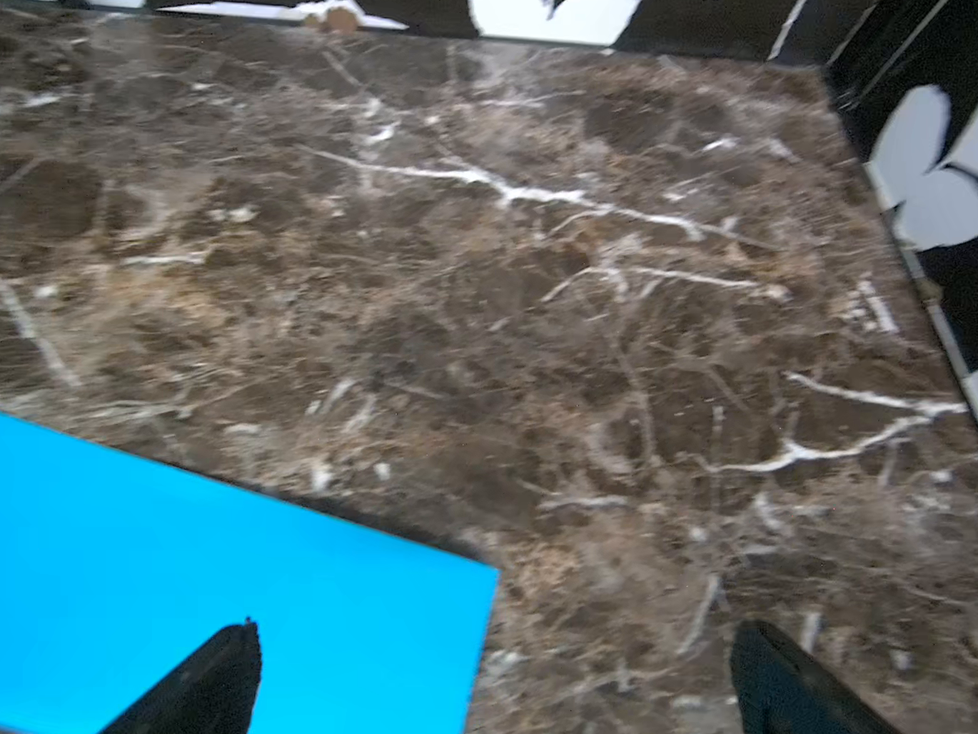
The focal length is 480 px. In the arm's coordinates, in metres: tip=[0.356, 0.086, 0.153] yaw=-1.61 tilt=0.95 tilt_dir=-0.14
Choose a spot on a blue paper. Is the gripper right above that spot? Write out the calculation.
Blue paper: pixel (26, 565)
Spot straight below the gripper: (446, 641)
Error right in the image ≈ -0.185 m
Error up in the image ≈ 0.027 m
Image right, in the arm's axes = (cos(yaw), sin(yaw)) = (cos(-1.61), sin(-1.61)) = (-0.039, -0.999)
Image up, in the arm's axes = (-sin(yaw), cos(yaw)) = (0.999, -0.039)
Move = error right * image right + error up * image up = -0.185 * (-0.039, -0.999) + 0.027 * (0.999, -0.039) = (0.034, 0.184) m
New position = tip + move = (0.356, 0.086) + (0.034, 0.184) = (0.390, 0.270) m
Length of the move = sqrt(0.034^2 + 0.184^2) = 0.187 m
Lined up (within 0.02 m)? 0.187 >= 0.02, so no
